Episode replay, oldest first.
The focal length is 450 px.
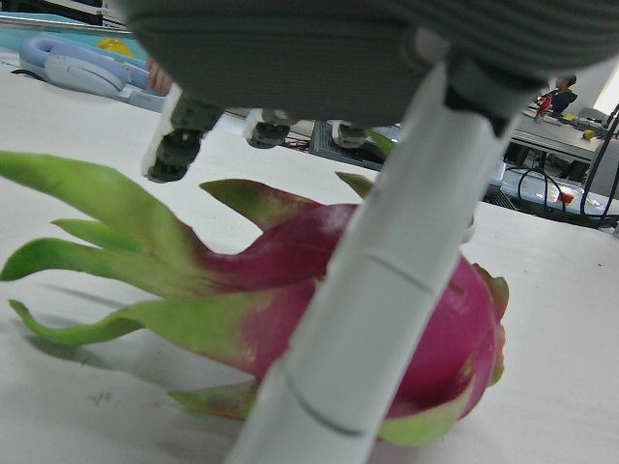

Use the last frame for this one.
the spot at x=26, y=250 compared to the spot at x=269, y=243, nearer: the spot at x=269, y=243
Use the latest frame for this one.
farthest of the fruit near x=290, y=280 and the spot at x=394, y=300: the fruit near x=290, y=280
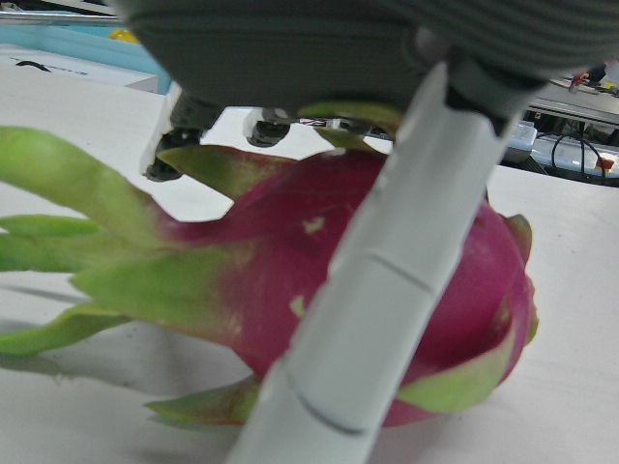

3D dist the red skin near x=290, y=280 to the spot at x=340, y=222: 1.8 cm
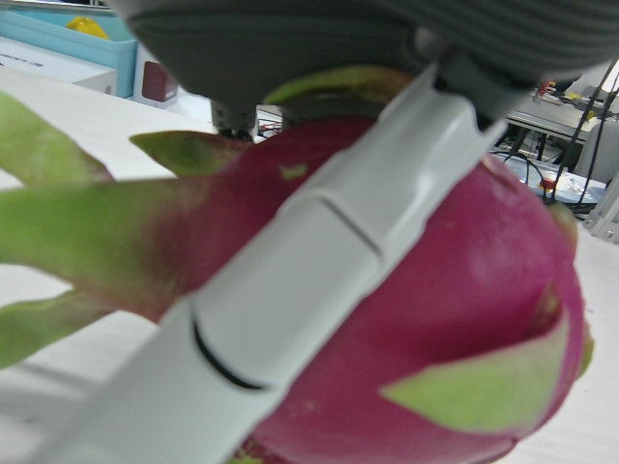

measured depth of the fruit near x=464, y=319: 8.4 cm
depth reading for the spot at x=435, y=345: 8.4 cm
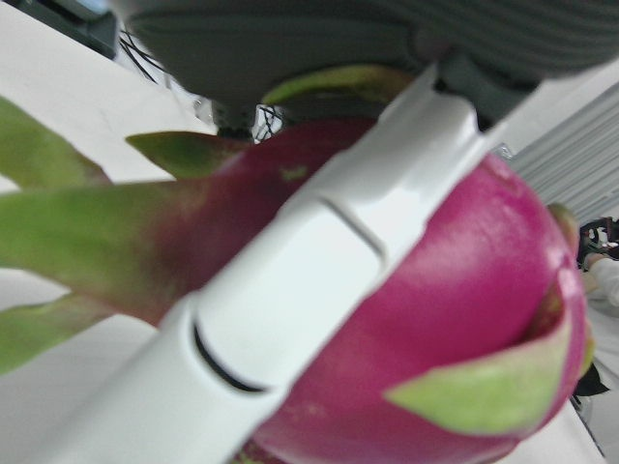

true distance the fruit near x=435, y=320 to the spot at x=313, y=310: 3.1 cm
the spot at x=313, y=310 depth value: 6.5 cm
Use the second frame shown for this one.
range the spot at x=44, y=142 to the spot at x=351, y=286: 8.4 cm
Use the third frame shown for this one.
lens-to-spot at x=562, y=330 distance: 9.0 cm
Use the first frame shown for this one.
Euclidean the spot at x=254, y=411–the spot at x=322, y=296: 2.2 cm
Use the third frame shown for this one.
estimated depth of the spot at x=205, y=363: 6.1 cm
